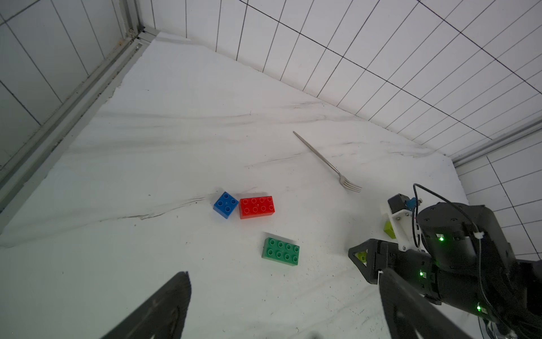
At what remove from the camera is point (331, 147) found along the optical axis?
52.3 centimetres

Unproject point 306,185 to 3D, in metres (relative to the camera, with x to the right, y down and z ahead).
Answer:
(0.061, 0.032, 0.437)

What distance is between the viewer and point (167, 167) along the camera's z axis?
1.088ft

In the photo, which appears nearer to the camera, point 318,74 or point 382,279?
point 382,279

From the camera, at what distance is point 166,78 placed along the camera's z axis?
0.41 m

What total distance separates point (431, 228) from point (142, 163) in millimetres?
434

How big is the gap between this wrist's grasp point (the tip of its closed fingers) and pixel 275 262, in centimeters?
26.6

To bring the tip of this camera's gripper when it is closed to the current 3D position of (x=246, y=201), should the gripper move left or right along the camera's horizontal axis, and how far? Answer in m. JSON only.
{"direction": "left", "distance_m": 0.061}

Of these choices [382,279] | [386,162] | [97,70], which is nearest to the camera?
[382,279]

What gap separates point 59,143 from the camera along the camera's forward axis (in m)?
0.29

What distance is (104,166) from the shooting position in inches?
11.63

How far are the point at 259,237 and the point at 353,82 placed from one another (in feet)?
1.61

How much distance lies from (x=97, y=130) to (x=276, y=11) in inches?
16.93

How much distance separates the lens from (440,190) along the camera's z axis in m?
0.66

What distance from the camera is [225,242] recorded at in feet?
1.05

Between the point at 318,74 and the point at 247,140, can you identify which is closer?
the point at 247,140

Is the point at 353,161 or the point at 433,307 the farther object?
the point at 353,161

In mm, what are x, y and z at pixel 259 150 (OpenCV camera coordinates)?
(-46, -41, 424)

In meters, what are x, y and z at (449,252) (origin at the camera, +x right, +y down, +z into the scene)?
(0.203, 0.093, 0.229)

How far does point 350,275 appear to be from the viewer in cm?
38.7

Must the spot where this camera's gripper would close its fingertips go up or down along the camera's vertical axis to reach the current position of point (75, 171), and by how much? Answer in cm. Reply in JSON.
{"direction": "up", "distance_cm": 4.9}

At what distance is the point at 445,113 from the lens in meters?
0.62

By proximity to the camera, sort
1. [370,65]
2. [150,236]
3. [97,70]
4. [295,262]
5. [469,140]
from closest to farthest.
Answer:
[150,236] → [295,262] → [97,70] → [370,65] → [469,140]

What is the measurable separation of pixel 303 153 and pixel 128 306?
1.306 feet

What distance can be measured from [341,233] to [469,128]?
0.63 m

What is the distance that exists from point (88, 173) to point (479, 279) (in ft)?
1.72

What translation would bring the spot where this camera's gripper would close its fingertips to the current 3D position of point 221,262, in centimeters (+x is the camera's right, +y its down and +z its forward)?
(-9.5, 8.8, 21.1)
